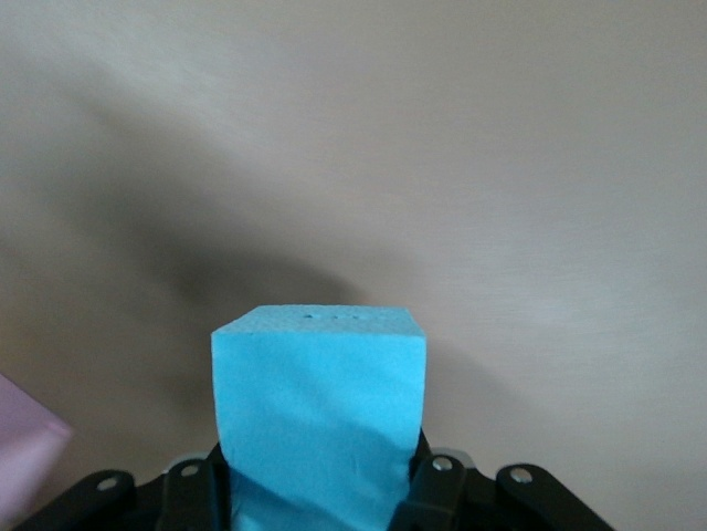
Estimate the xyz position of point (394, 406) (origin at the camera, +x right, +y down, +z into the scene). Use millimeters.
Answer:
(11, 38, 117)

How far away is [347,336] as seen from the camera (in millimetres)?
114

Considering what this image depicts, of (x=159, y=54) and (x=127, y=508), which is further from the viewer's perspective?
(x=159, y=54)

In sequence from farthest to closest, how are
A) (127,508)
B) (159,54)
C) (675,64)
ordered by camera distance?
(159,54) → (675,64) → (127,508)

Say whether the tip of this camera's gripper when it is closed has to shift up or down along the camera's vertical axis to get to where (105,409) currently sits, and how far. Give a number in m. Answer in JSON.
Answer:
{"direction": "down", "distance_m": 0.022}

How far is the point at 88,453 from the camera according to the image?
0.244 meters

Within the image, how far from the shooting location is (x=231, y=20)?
0.235 metres

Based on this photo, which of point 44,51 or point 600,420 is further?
point 44,51

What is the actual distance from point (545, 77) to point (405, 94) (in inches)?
2.84

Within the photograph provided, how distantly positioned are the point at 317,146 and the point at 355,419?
6.20 inches

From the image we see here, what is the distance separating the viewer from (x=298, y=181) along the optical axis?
23.2cm

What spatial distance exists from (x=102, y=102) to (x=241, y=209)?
10.3cm

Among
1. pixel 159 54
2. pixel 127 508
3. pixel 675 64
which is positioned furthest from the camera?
pixel 159 54

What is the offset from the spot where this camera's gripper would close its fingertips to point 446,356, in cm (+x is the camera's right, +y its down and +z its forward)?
(5.9, -1.3, 6.2)

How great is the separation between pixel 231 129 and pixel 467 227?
0.456 feet

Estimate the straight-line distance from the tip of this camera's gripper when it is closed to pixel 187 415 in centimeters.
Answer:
11.5

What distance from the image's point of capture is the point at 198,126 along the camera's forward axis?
23.7 cm

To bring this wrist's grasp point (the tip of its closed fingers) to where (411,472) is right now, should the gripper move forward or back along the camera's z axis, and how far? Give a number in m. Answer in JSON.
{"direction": "back", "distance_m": 0.043}

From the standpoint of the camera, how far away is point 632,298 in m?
0.217

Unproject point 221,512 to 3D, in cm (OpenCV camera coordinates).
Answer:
(-3.8, 6.9, 11.9)

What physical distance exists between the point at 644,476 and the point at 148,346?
0.273 m

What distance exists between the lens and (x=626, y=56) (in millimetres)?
216

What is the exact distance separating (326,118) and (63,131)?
0.502 ft

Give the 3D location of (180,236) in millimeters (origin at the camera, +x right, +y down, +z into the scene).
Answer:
(-98, -17, 238)

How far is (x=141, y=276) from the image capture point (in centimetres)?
23.9

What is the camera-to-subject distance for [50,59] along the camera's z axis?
0.802ft

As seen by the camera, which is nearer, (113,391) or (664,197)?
(664,197)
